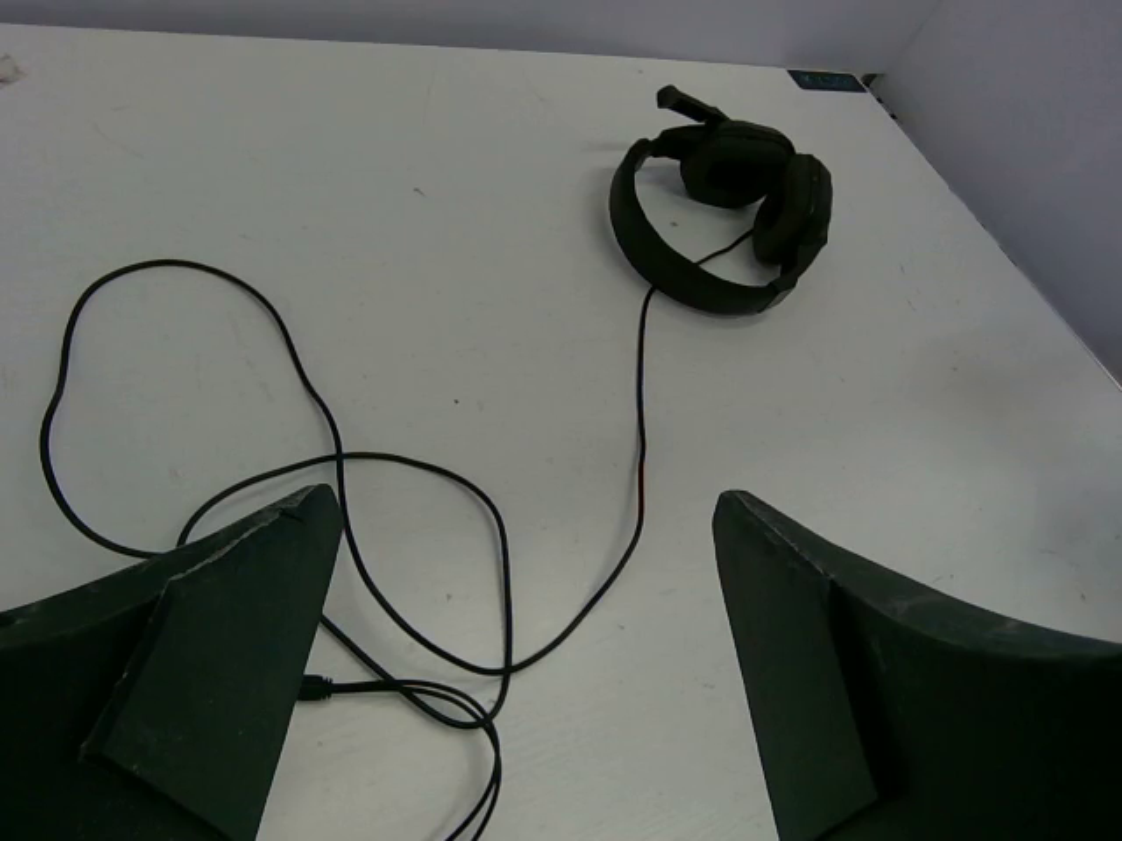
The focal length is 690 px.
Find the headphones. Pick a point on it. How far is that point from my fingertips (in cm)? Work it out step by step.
Where the fingertips would meet: pixel (522, 504), depth ~ 14.9 cm
Headphones: pixel (738, 162), depth ~ 54.5 cm
Forward = object depth - fingertip depth = 54.5 - 14.9 = 39.6 cm
Right of the fingertips ~ 15.8 cm
Down from the fingertips ~ -22.8 cm
Total distance = sqrt(forward**2 + right**2 + down**2) = sqrt(39.6**2 + 15.8**2 + (-22.8)**2) = 48.3 cm
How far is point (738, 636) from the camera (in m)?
0.132
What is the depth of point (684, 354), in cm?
48.9
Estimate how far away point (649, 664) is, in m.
0.368
